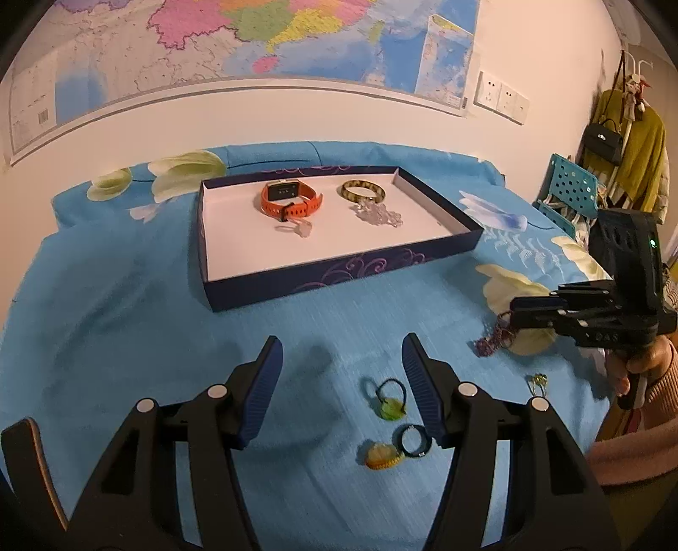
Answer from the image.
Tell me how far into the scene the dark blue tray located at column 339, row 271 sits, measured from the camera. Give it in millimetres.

Depth: 209 millimetres.

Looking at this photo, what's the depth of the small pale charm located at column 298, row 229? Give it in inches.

Estimated at 10.3 inches.

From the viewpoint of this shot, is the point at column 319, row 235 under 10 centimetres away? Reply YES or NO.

NO

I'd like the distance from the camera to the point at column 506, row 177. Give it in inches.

26.1 inches or so.

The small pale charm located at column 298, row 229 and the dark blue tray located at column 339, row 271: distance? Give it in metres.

I'd say 0.079 metres.

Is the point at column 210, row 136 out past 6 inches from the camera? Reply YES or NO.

YES

